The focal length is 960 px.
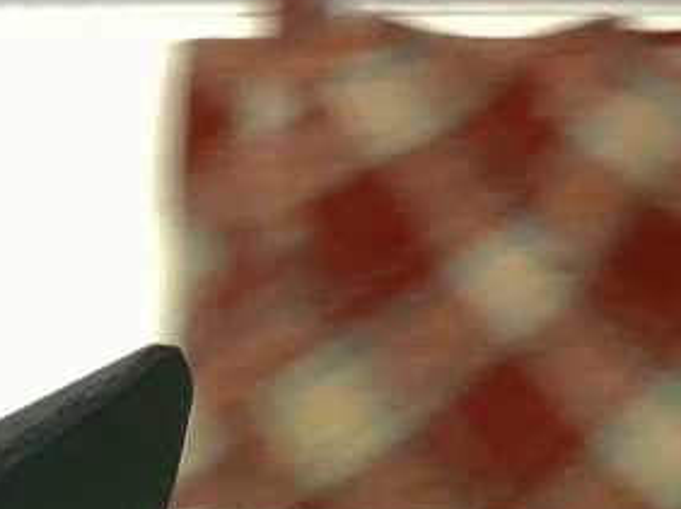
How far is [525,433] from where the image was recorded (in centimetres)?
35.2

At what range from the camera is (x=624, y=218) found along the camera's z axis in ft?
1.223

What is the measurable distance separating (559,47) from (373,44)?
0.078m

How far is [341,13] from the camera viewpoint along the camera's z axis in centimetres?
39.9

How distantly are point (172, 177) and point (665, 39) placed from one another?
22.0 cm

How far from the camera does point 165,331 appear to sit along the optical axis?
1.332ft

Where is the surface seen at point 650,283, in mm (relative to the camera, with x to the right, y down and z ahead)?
(123, 12, 365)

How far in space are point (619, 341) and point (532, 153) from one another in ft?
0.281

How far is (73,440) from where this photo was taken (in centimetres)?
11.5

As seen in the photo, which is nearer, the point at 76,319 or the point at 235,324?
the point at 235,324

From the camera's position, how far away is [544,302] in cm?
37.1

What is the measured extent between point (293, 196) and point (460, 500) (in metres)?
0.129

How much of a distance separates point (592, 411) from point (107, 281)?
0.680 ft

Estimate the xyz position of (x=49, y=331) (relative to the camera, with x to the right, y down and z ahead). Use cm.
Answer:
(-11.7, 3.1, 41.2)

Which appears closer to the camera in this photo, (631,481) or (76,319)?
(631,481)

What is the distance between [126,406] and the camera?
13.1 centimetres

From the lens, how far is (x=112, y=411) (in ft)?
0.416

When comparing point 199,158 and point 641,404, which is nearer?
point 641,404

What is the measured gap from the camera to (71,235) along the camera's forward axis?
1.398 ft

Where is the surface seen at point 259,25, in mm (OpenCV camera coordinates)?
(-36, -107, 454)

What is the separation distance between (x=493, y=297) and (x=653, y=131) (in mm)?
94
